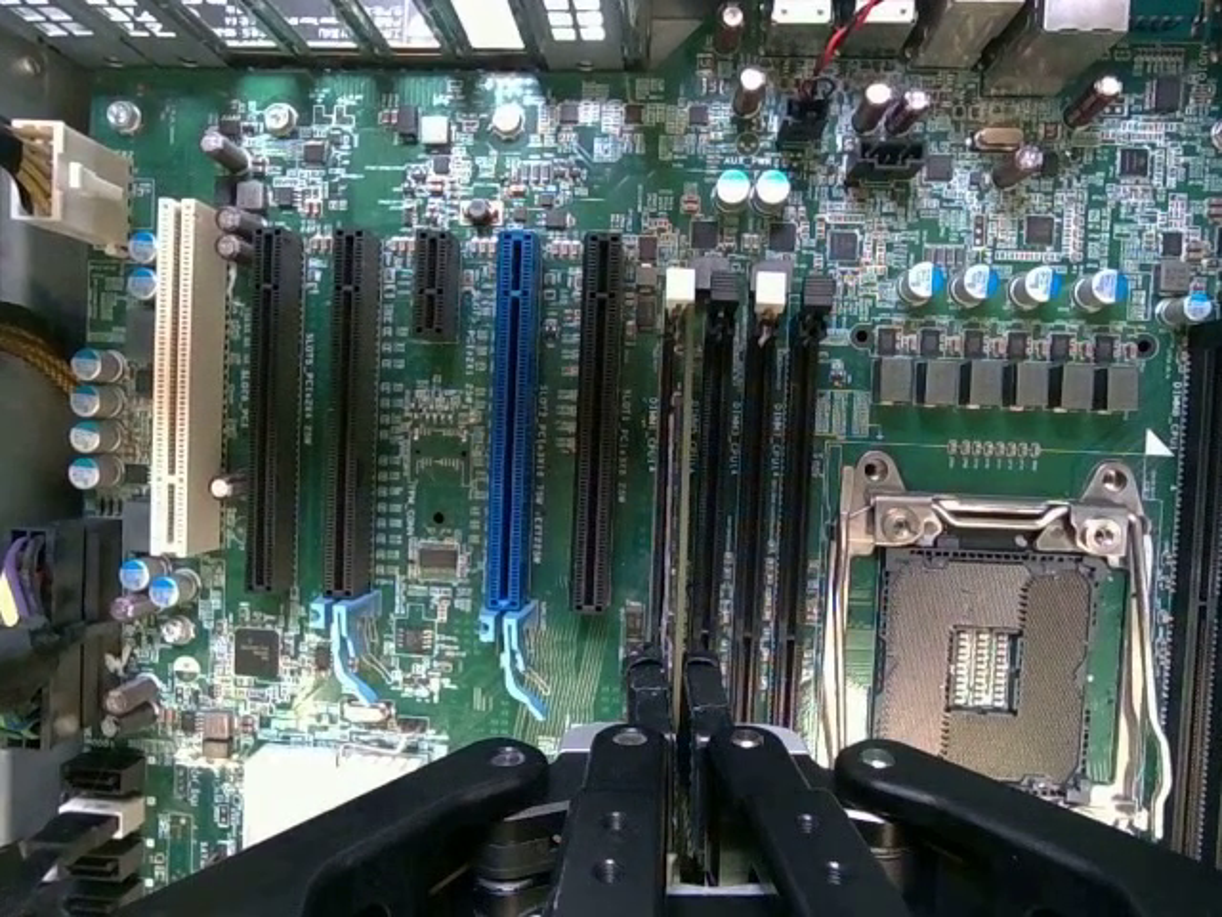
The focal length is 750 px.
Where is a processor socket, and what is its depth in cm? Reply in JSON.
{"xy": [991, 631], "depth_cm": 17.9}
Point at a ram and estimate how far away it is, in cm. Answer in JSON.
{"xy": [669, 497], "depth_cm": 18.4}
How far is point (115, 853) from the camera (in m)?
0.191
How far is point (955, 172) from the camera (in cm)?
17.8
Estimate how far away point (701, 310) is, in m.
0.180
